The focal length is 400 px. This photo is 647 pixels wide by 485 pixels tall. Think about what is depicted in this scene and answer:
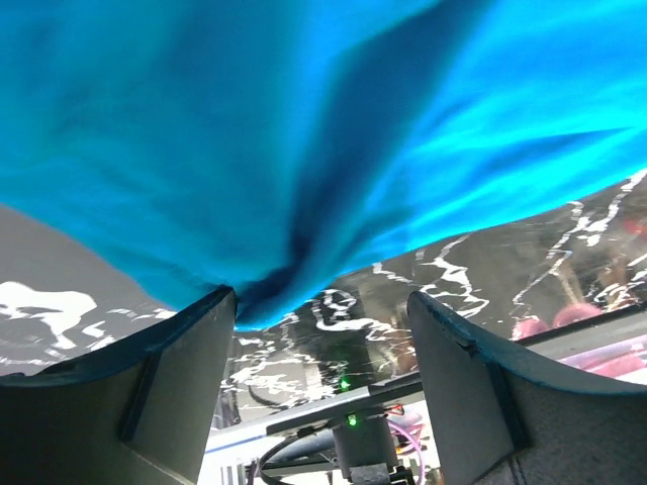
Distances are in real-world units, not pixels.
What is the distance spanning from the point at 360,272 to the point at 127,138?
0.339ft

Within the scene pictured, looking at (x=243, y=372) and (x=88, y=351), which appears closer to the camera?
(x=88, y=351)

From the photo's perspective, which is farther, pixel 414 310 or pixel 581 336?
pixel 581 336

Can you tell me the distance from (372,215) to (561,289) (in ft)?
0.611

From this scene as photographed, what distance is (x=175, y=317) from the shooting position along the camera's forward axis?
10.8 centimetres

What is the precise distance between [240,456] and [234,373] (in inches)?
13.31

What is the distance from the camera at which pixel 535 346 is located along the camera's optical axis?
380 millimetres

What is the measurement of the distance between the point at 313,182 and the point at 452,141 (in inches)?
1.58

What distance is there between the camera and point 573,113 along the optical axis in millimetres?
108

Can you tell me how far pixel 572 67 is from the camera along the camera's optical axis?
0.310ft

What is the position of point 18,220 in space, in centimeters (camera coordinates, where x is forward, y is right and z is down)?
(9.8, -7.7, -0.6)

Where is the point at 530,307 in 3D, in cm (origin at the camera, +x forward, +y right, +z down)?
(26.7, 14.0, 4.2)

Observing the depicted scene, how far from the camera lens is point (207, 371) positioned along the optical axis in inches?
4.61

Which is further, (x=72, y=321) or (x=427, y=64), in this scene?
(x=72, y=321)

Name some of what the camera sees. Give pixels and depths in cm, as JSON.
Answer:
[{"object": "teal shirt", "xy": [303, 121], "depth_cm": 9.3}]

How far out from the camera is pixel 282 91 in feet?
0.278

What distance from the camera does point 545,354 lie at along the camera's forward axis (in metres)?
0.415

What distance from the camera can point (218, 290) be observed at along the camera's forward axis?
0.139 metres
